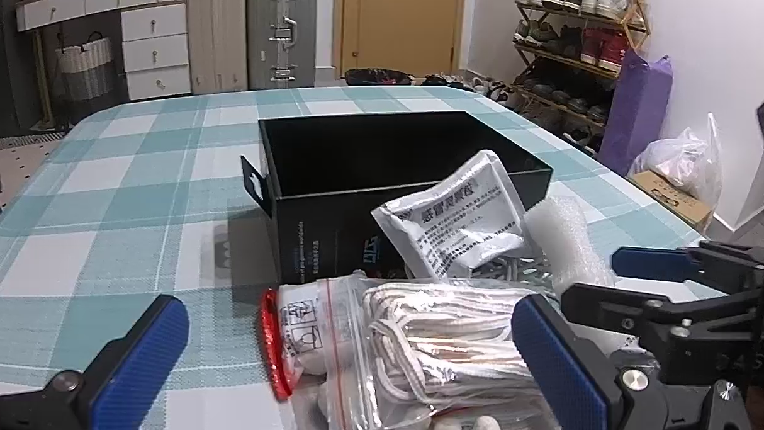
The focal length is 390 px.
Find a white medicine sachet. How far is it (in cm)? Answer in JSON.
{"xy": [454, 226], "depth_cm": 20.1}
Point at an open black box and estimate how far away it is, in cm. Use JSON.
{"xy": [398, 169], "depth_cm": 32.7}
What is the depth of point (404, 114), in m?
0.31
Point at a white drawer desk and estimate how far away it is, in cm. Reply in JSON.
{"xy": [146, 37], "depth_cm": 164.0}
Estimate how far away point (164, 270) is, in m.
0.23
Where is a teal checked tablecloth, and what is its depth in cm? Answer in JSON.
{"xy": [102, 207], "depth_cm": 29.4}
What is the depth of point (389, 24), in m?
2.45
